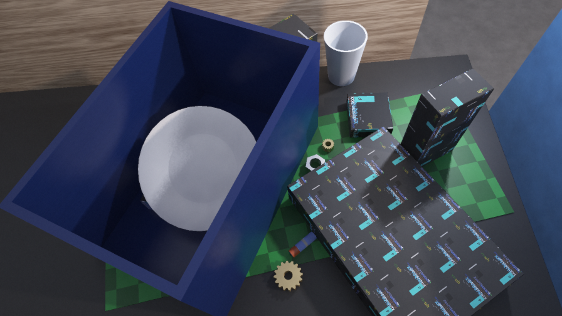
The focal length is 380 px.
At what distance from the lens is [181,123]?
0.618m

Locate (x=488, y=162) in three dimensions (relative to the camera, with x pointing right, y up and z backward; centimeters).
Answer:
(37.0, -0.7, -67.1)

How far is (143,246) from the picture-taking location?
63.7 cm

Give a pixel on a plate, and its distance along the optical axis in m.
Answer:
(192, 164), 0.623 m

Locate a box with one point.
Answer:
(445, 116)

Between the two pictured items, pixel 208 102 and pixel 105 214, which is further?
pixel 208 102

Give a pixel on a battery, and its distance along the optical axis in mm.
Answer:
[302,244], 608 mm

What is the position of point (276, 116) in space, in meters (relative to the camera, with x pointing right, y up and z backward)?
(-0.005, 0.053, -0.481)

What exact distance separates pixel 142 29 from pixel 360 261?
34.65 inches

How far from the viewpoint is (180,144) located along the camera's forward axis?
2.055ft

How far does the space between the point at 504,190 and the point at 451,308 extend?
0.820 feet

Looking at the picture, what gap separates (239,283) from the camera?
57.9 cm

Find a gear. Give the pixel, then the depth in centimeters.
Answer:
(288, 282), 58.4 centimeters

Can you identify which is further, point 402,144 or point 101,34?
point 101,34

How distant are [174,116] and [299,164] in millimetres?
236

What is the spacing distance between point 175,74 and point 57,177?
0.264 meters

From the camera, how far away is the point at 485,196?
639 mm

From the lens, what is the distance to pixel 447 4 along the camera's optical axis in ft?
5.666

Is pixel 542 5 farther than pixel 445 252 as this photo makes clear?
Yes

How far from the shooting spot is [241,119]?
0.746 m

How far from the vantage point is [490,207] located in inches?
24.76
